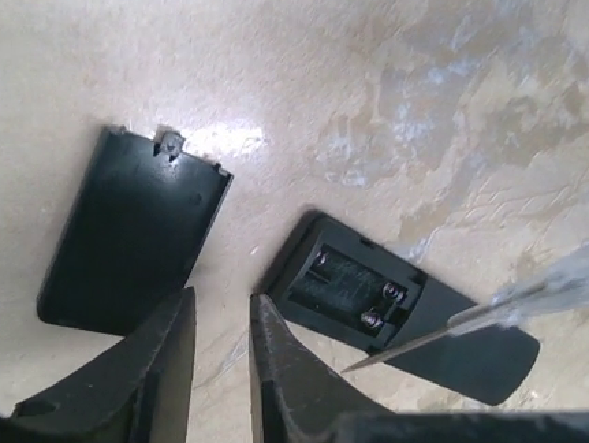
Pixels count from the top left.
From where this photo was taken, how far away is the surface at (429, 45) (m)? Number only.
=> 0.175
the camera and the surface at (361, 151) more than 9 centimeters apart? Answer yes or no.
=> Yes
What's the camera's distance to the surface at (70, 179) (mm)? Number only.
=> 135
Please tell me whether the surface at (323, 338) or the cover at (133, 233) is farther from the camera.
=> surface at (323, 338)
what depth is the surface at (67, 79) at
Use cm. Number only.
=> 12.6
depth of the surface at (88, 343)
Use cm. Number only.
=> 15.5
